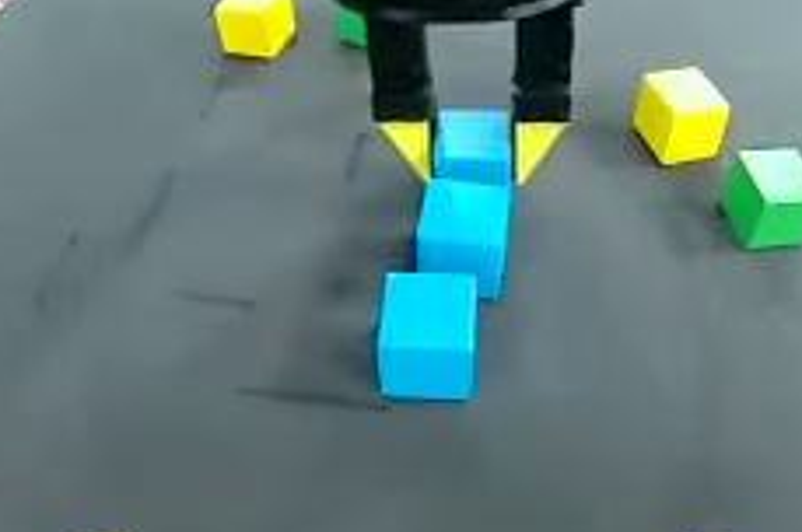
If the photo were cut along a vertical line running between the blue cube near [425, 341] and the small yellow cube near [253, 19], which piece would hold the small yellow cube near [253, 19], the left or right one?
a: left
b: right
a
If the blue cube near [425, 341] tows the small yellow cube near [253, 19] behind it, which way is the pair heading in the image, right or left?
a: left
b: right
b
